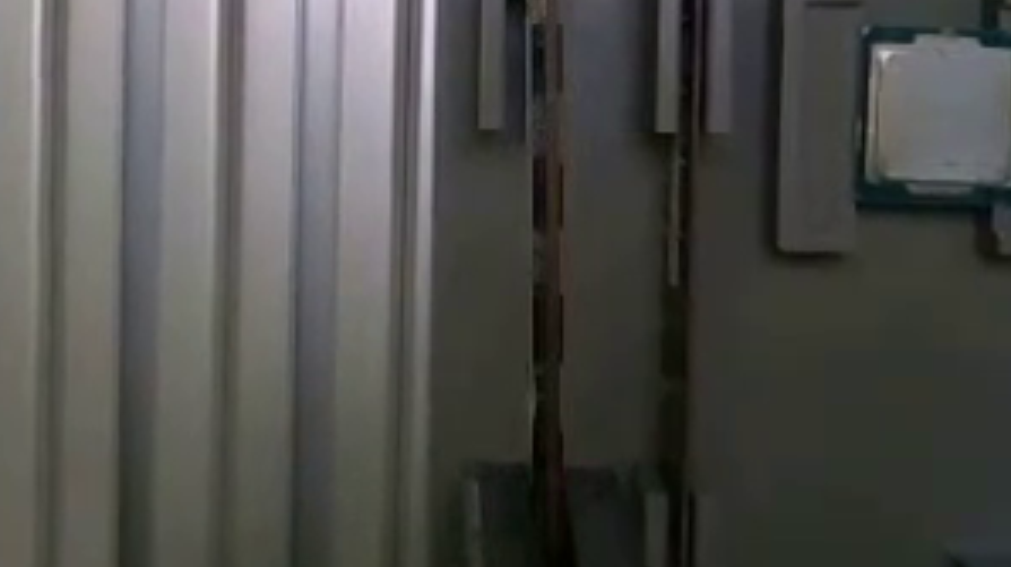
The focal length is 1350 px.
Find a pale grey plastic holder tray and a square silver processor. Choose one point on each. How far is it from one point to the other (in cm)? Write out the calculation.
Pale grey plastic holder tray: pixel (924, 385), depth ≈ 29.5 cm
Square silver processor: pixel (944, 93), depth ≈ 28.1 cm
Gap across the image ≈ 6.4 cm
Depth gap = 29.5 − 28.1 = 1.4 cm
Straight-line distance = √(gap across the image² + depth gap²) = √(6.4² + 1.4²) = 6.6 cm
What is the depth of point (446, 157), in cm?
29.6
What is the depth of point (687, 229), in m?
0.288
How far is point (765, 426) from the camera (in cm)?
29.6
